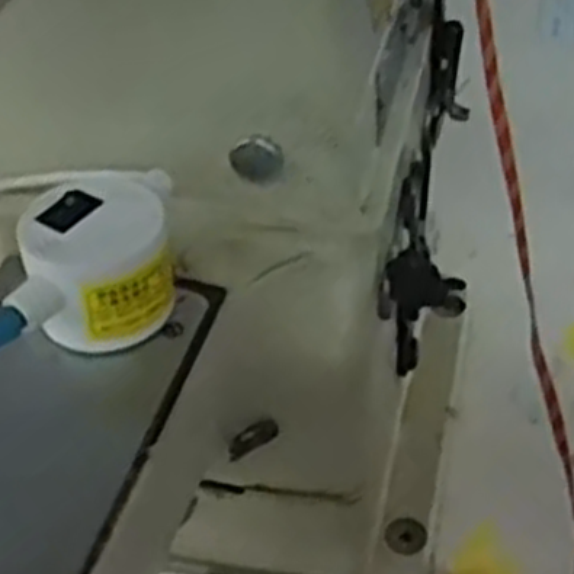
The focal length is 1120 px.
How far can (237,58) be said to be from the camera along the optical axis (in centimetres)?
30.5

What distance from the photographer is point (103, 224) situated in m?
0.288

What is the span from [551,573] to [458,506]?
0.043m

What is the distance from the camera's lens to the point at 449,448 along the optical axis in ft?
1.489

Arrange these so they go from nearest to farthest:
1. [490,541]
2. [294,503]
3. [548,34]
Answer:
[294,503] < [490,541] < [548,34]

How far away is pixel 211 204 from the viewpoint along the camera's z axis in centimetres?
33.1

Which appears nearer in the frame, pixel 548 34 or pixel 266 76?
pixel 266 76

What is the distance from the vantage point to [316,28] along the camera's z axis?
0.951ft

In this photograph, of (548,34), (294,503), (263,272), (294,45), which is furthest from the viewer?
(548,34)

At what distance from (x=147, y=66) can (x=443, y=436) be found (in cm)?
21.5

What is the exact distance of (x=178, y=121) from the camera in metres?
0.322

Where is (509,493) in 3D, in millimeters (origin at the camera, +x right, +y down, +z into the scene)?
(86, 80, 437)

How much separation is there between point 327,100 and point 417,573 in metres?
0.199

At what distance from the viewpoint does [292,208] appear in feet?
1.077

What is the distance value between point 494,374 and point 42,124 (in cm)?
23.2

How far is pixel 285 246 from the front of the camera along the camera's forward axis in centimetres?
33.0

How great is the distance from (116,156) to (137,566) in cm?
12.2

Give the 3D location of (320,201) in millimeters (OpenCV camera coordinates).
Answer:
(10, -25, 327)

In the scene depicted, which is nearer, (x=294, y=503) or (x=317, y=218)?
(x=317, y=218)

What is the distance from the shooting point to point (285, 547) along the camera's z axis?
40.2 cm

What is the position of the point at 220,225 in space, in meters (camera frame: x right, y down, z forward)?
(-0.019, -0.018, 0.331)

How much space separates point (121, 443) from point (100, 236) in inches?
2.01
